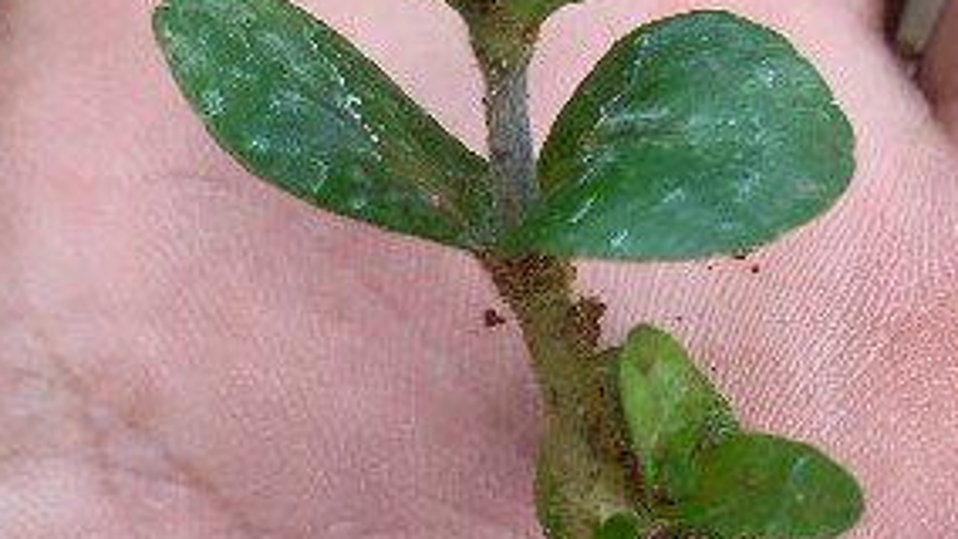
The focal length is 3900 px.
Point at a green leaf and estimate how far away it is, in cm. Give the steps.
Position in the image: (689, 146)
Edges: (517, 230), (831, 99)
Span in pixels = sqrt((831 - 517)^2 + (230 - 99)^2) = 340 px
True span ≈ 1.5 cm
Depth = focal length * true span / span in pixels = 3900 * 1.5 / 340 = 17.2 cm
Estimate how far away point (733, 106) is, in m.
0.18
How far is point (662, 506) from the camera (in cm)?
18.4
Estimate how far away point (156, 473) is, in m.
0.20
